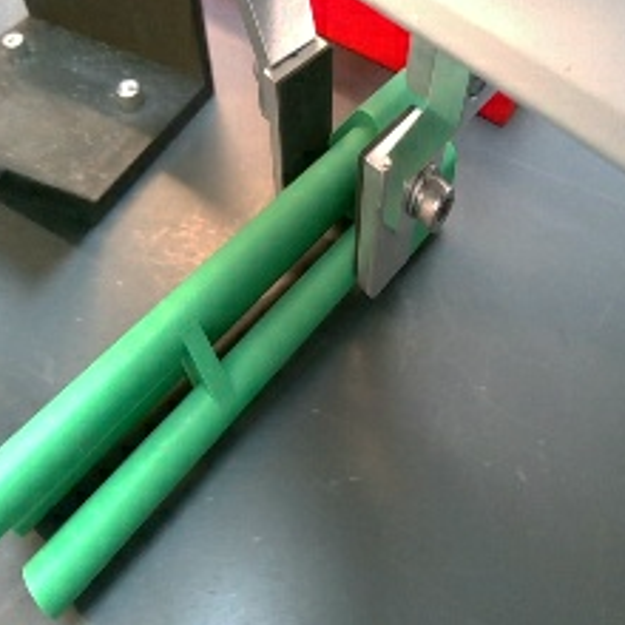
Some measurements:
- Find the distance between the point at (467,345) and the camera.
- approx. 0.141 m
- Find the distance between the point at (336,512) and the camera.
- approx. 0.117 m
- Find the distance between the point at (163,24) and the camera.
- approx. 0.198 m
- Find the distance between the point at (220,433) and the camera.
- approx. 0.120 m
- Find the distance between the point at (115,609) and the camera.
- approx. 0.107 m
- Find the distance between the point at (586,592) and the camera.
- approx. 0.106 m
